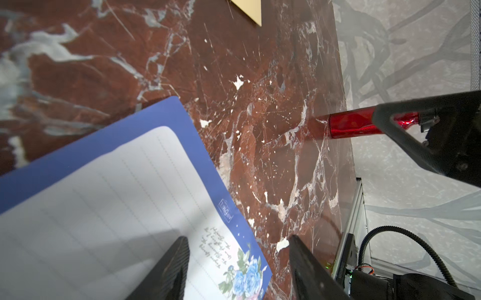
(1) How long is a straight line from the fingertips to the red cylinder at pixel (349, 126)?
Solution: Around 11.9 in.
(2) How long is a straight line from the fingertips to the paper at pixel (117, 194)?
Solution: Around 2.6 in.
